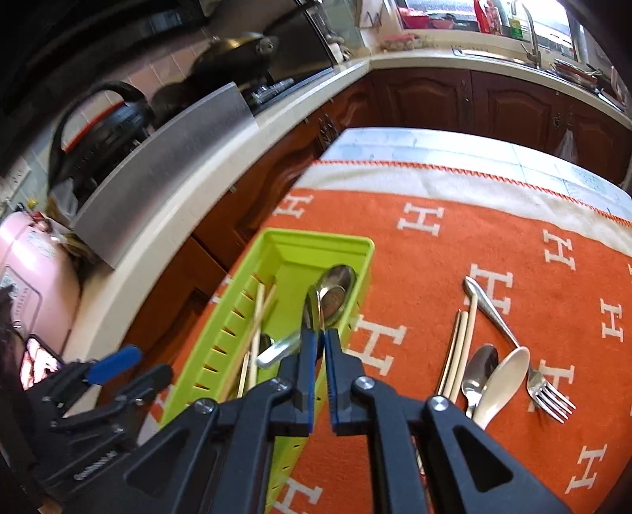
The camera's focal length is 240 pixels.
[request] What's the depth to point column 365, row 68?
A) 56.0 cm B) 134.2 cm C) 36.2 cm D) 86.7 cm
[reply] A
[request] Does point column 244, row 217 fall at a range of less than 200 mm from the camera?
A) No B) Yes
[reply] A
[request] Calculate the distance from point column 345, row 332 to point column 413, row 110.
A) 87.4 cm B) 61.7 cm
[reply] A
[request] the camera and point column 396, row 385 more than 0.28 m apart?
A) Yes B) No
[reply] B
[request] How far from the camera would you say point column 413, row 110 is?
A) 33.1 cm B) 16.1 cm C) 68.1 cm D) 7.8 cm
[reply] C
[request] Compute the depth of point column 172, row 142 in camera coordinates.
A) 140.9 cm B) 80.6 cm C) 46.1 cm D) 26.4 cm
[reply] D
